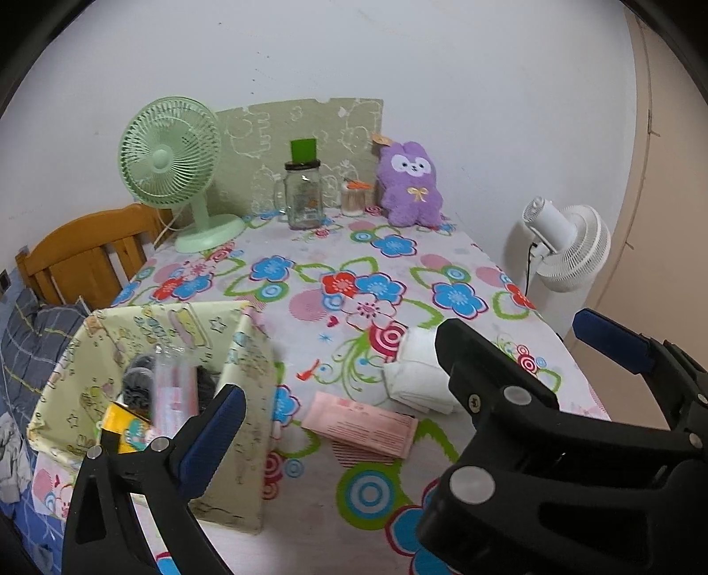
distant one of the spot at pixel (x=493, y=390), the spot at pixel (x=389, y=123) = The spot at pixel (x=389, y=123).
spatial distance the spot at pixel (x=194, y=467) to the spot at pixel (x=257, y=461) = 4.3 in.
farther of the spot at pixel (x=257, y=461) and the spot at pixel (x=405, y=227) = The spot at pixel (x=405, y=227).
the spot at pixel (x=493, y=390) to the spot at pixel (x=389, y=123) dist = 26.2 in.
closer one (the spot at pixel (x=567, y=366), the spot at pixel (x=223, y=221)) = The spot at pixel (x=567, y=366).
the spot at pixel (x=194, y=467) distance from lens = 2.4 in.
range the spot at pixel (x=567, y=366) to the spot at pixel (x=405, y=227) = 16.4 in.
